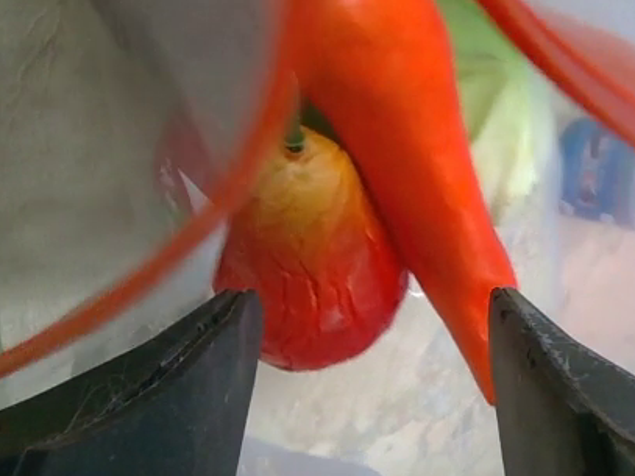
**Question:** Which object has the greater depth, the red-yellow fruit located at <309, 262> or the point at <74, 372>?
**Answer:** point at <74, 372>

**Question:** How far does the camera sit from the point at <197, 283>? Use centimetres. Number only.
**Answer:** 26.0

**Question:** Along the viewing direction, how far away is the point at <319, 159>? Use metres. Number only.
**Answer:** 0.164

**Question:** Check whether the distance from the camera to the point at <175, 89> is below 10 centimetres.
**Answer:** No

